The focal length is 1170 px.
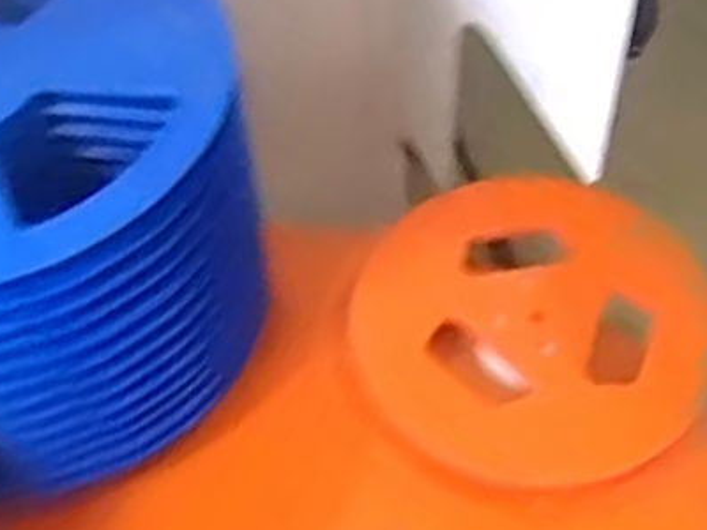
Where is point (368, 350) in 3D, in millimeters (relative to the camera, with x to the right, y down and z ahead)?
(11, 62, 844)

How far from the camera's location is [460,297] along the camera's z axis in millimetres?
876

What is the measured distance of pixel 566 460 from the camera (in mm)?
806

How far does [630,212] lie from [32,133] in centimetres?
45.0

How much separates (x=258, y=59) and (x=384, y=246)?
293mm

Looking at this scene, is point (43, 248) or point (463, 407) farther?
point (463, 407)

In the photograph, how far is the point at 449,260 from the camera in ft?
2.940

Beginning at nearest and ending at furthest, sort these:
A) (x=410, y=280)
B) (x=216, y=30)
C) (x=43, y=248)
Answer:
(x=43, y=248), (x=216, y=30), (x=410, y=280)

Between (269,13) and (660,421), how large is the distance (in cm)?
51.6

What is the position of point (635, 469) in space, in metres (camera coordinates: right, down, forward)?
(0.197, 0.143, 0.804)

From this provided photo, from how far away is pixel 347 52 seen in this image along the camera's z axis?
3.635 ft

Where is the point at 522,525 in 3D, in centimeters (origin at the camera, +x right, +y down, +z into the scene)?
(11.4, 17.7, 78.5)

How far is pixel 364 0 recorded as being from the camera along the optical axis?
1.071 m

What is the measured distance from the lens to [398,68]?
112.0 centimetres

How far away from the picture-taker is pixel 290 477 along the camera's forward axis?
80.5cm

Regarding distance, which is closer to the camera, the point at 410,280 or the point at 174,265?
the point at 174,265

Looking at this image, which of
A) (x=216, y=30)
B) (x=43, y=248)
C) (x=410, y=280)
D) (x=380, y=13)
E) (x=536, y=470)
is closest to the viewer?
(x=43, y=248)

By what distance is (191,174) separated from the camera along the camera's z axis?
702 mm

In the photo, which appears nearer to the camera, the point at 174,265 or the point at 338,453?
the point at 174,265

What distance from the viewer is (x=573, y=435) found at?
81.7 centimetres

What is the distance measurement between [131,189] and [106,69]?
82 millimetres

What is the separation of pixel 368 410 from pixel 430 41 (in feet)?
1.386

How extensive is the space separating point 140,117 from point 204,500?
27.1 cm
